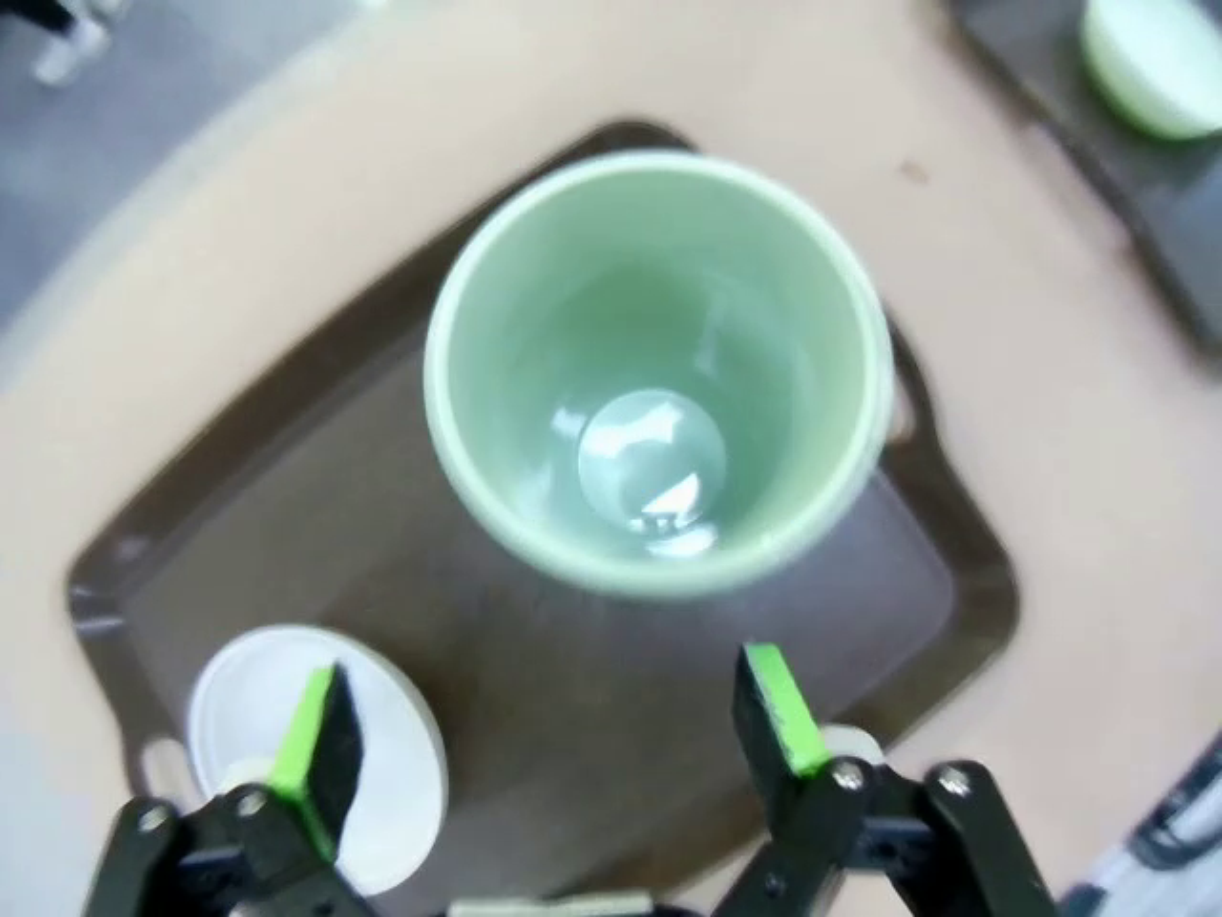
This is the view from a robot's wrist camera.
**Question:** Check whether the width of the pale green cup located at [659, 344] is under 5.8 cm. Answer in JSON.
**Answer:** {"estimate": false}

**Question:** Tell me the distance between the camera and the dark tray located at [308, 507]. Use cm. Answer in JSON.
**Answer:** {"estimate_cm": 30.1}

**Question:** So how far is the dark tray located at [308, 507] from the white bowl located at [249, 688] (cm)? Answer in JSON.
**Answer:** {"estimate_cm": 8.8}

